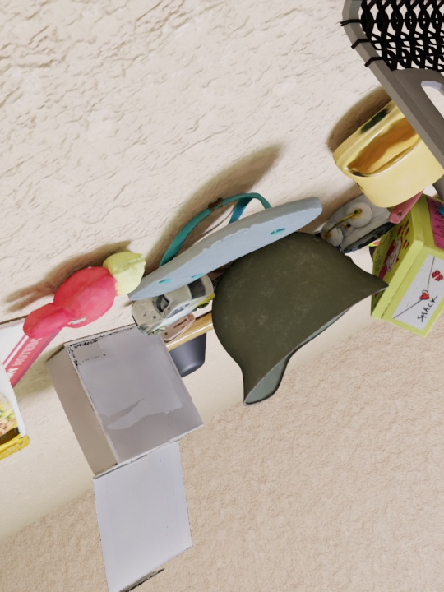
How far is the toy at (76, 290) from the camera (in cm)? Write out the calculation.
Edges: (29, 337), (140, 254)
Actual size across the view ≈ 13.3 cm
Size in the image = sqrt((140 - 29)^2 + (337 - 254)^2) = 139 px
Focal length ≈ 750 px
Depth = focal length * actual size / size in the image = 750 * 13.3 / 139 = 71.8 cm
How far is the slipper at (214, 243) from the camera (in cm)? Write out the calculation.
Edges: (128, 295), (321, 202)
Actual size across the view ≈ 21.9 cm
Size in the image = sqrt((321 - 128)^2 + (295 - 202)^2) = 214 px
Depth = focal length * actual size / size in the image = 750 * 21.9 / 214 = 76.8 cm
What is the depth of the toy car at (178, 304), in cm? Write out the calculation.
Edges: (134, 321), (213, 292)
Actual size across the view ≈ 10.1 cm
Size in the image = sqrt((213 - 134)^2 + (321 - 292)^2) = 84 px
Depth = focal length * actual size / size in the image = 750 * 10.1 / 84 = 90.2 cm
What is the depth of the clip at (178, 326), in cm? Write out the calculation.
Edges: (162, 338), (194, 316)
Actual size across the view ≈ 5.6 cm
Size in the image = sqrt((194 - 162)^2 + (338 - 316)^2) = 39 px
Depth = focal length * actual size / size in the image = 750 * 5.6 / 39 = 107.7 cm
